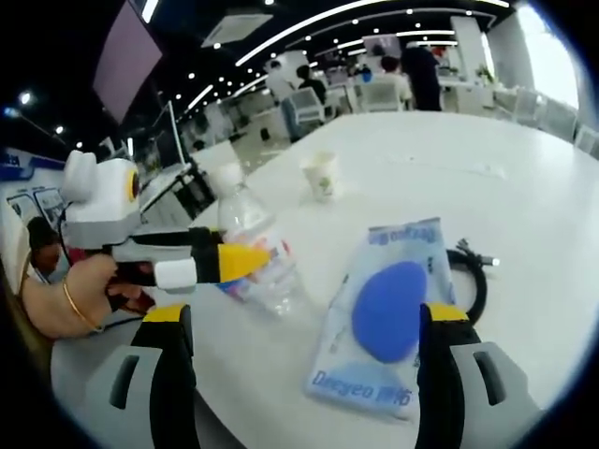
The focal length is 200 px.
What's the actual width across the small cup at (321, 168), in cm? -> Approx. 5.8 cm
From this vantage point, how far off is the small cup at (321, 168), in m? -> Approx. 0.340 m
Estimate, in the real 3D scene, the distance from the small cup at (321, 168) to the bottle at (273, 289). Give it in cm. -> Approx. 22.9 cm
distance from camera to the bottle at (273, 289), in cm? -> Approx. 19.0 cm
